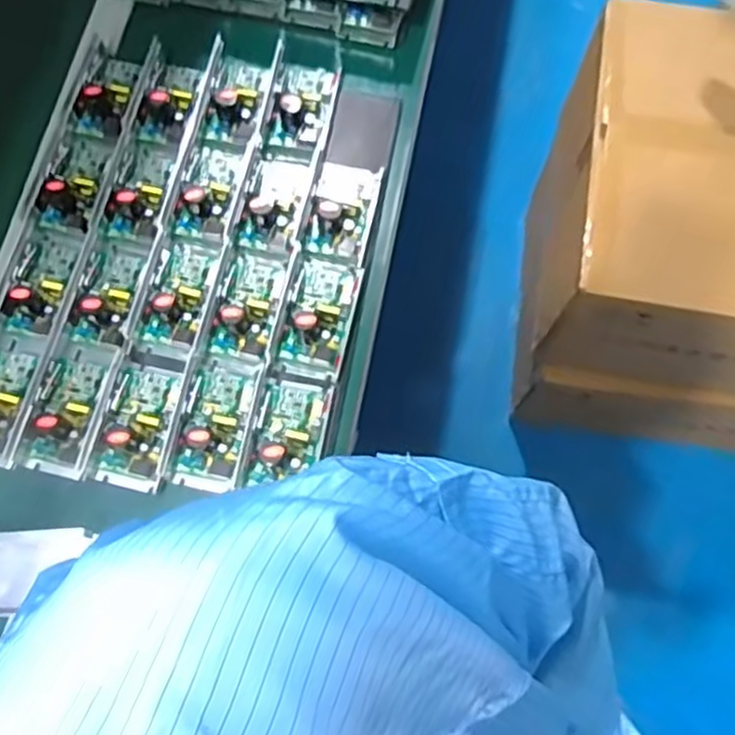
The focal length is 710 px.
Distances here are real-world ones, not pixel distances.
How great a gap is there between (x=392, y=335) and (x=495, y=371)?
235 mm

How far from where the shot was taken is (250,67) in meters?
0.88

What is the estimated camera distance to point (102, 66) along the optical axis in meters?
0.85

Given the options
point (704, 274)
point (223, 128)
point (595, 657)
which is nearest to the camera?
point (595, 657)

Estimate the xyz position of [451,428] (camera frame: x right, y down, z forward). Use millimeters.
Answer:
(177, 130, 1539)

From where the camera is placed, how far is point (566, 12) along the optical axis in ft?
5.83

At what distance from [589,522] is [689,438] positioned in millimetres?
260

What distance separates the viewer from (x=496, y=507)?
30.9 cm

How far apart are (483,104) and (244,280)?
1.19 metres

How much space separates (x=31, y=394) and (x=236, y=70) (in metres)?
0.46

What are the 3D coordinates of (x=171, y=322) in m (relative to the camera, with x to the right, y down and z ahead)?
(-0.210, -0.048, 0.748)

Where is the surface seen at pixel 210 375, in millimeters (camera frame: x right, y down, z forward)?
(-167, 8, 745)

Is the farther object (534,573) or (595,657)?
(595,657)

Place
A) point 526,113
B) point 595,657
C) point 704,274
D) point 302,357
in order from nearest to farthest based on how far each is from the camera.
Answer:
1. point 595,657
2. point 302,357
3. point 704,274
4. point 526,113

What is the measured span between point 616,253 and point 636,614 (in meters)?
0.83

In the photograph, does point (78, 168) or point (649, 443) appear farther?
point (649, 443)

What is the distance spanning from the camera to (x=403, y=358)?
159.0 cm

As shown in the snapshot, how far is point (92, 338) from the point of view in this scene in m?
0.76

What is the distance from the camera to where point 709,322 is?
1.05 m

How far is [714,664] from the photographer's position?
1.41m

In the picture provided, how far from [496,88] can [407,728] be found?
1.75 meters

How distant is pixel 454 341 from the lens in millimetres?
1560
